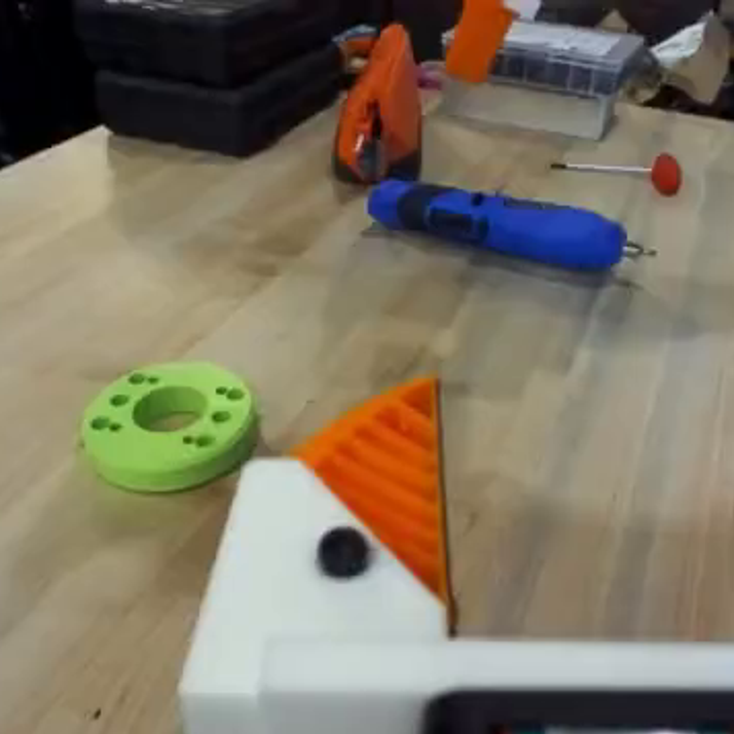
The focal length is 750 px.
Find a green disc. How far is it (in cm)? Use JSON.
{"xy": [169, 424], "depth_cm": 41.6}
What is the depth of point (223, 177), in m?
0.687
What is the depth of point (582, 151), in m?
0.790
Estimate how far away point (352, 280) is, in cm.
55.3
